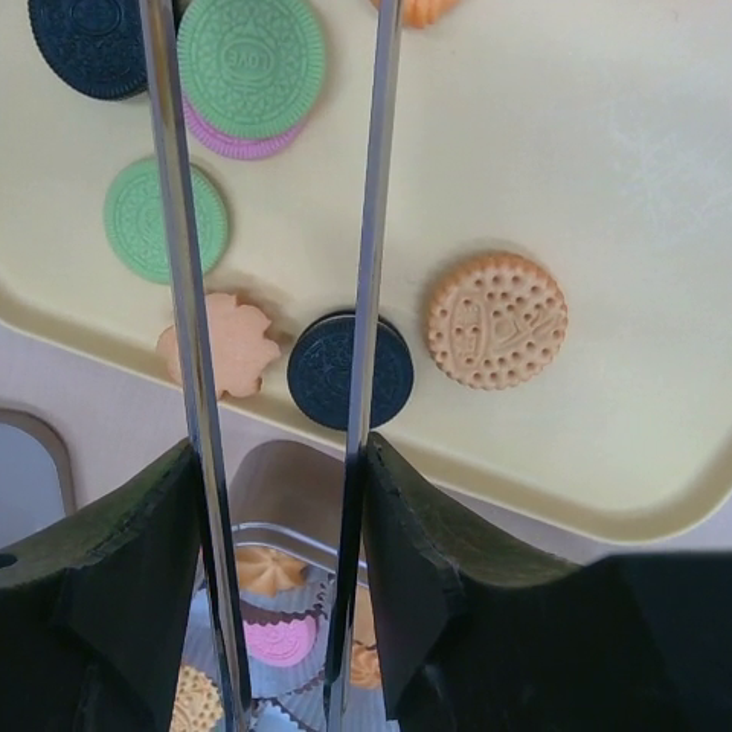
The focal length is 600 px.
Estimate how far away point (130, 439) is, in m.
0.265
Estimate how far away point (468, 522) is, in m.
0.090
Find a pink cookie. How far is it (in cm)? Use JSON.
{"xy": [278, 644], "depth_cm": 27.7}
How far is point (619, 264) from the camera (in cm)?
20.4
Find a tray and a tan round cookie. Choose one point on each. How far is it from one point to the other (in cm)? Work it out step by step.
Tray: at (603, 141), depth ≈ 18.8 cm
Tan round cookie: at (499, 311), depth ≈ 20.6 cm
Offset across the image ≈ 5.9 cm
Depth offset = 20.6 - 18.8 = 1.8 cm
Distance = √(offset across the image² + depth offset²) = √(5.9² + 1.8²) = 6.2 cm
